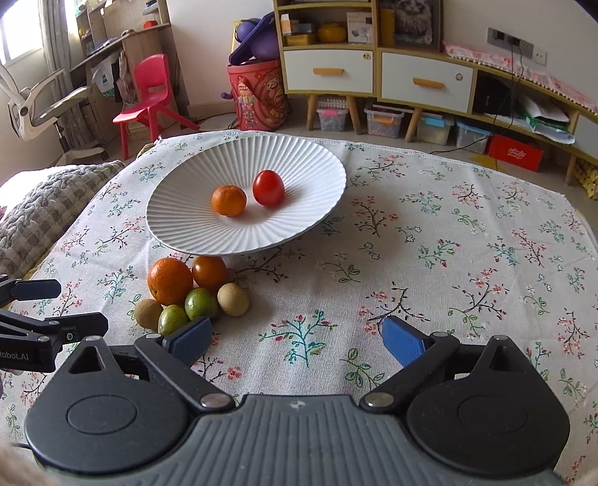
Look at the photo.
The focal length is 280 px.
Is the red tomato at pixel [268, 188] less than 4.7 cm in width? Answer: yes
Keeping the camera still, which direction would the ribbed white plate at pixel [187, 209] have to move to be centred left-to-right in the image? Answer left or right. Answer: right
